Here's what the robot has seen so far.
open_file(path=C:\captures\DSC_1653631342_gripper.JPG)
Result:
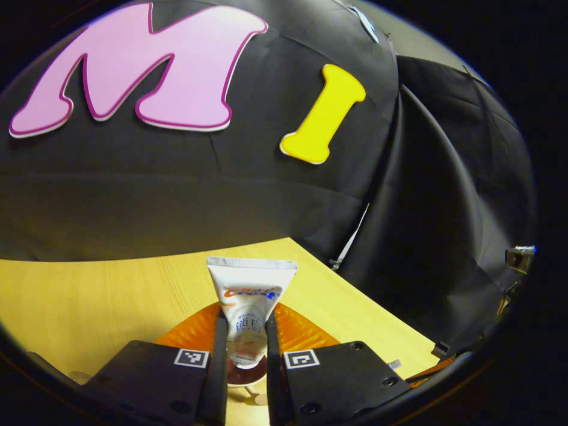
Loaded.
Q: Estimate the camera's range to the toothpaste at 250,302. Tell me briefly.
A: 4.0in.
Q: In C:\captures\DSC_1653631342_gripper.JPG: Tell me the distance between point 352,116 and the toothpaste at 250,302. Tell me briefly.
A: They're about 22.1in apart.
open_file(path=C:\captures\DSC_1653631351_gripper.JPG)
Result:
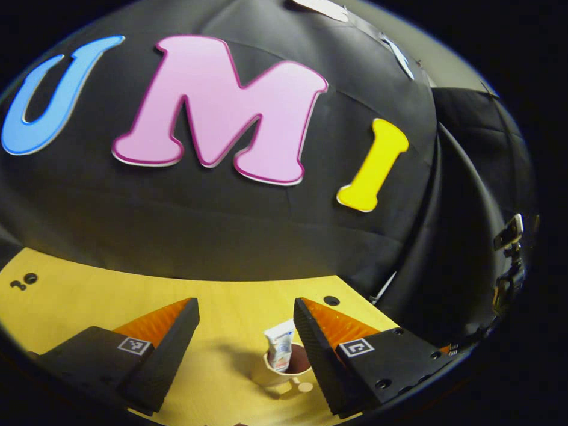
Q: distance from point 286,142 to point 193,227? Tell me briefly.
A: ~10.4in
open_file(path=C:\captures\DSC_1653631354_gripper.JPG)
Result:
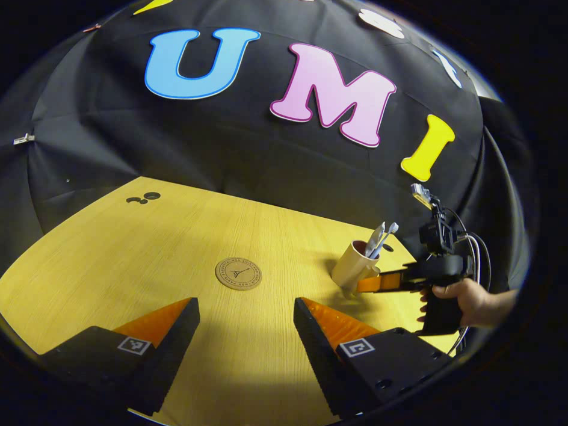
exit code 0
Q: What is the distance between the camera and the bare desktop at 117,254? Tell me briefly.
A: The depth is 10.0in.
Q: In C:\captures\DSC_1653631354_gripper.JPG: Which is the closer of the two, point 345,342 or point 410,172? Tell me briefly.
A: That would be point 345,342.
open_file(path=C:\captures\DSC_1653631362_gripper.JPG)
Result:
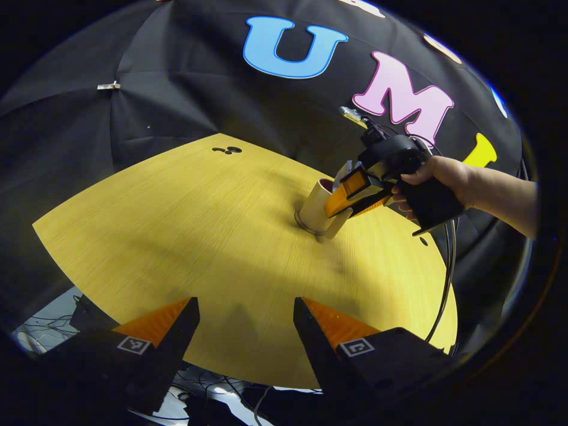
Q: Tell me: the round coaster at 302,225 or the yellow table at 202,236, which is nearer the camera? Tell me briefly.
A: That would be the yellow table.
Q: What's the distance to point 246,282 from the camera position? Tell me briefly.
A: I'd say 10.1in.
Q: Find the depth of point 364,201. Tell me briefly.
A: 12.3in, roughly.
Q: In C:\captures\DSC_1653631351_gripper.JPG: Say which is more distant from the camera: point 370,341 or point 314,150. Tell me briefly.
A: Point 314,150 is the more distant one.
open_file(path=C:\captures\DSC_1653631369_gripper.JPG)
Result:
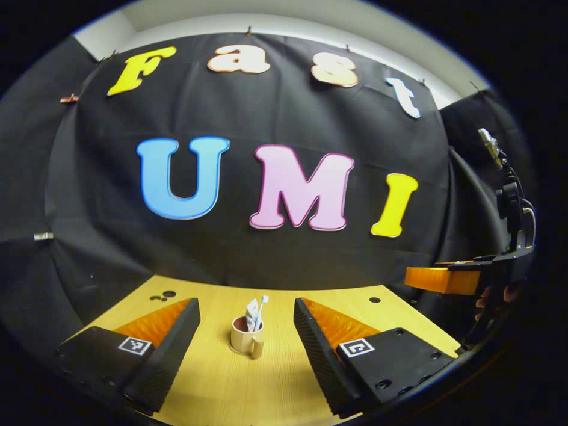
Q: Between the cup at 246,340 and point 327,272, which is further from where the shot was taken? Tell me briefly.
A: The more distant is point 327,272.
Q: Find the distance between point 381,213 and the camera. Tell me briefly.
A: Looks like 28.4in.
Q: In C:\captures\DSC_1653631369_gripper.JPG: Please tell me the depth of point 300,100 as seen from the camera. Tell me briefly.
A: It's roughly 23.2in from the lens.
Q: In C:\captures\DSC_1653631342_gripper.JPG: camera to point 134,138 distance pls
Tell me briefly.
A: Point 134,138 sits about 7.5in away.
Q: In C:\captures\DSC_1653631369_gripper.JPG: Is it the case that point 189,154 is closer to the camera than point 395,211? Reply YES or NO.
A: YES
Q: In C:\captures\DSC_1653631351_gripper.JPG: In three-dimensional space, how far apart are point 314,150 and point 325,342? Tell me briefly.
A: ~15.2in
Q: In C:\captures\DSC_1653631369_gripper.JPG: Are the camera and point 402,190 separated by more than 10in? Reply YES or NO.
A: YES
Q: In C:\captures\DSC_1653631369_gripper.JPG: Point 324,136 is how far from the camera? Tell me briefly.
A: Roughly 24.7in.
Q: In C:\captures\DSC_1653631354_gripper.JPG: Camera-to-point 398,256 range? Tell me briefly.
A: That's 24.6in.
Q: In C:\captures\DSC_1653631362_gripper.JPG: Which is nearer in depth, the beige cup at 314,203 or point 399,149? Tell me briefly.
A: Point 399,149 is closer to the camera.
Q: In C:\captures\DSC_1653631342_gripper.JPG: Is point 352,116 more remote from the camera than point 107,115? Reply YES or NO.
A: YES
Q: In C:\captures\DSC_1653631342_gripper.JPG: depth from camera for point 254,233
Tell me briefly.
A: It's roughly 20.4in from the lens.
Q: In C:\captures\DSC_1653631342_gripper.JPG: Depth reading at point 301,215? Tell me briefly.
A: It's 23.4in away.
